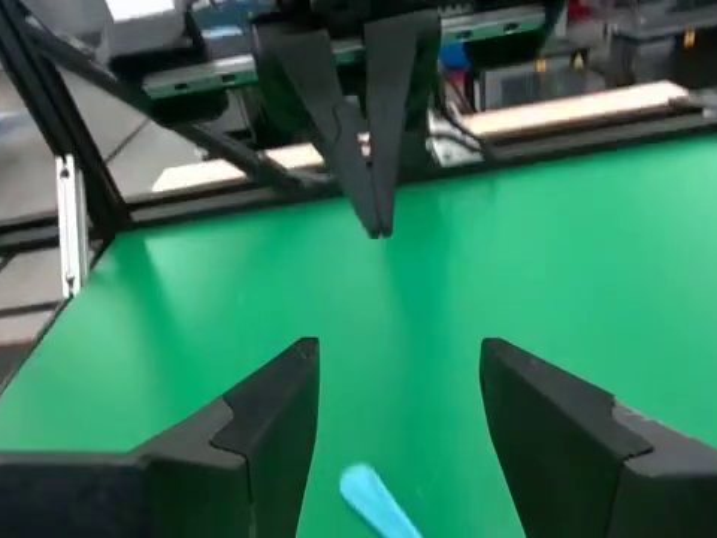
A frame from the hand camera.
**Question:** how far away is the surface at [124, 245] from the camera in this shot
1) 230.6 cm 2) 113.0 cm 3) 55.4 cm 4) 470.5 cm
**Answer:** 3

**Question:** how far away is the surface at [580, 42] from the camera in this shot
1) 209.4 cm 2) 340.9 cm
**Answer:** 1

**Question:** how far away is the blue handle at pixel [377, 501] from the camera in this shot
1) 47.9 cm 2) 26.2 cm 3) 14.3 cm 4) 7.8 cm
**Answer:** 2

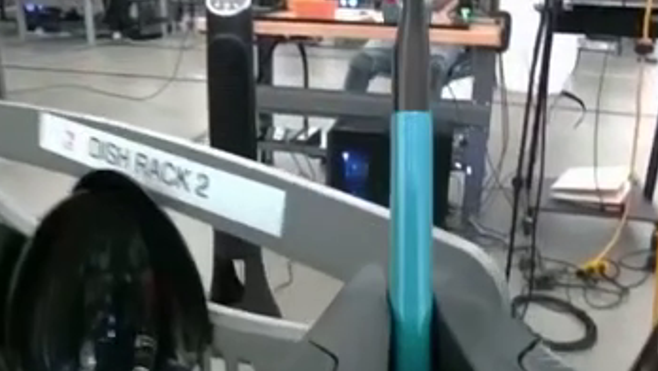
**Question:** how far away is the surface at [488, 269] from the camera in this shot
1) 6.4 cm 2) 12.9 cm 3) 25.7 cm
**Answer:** 2

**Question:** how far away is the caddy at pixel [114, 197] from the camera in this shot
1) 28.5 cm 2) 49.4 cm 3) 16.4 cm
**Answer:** 3

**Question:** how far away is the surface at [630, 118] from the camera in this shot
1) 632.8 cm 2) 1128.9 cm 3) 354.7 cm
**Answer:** 3

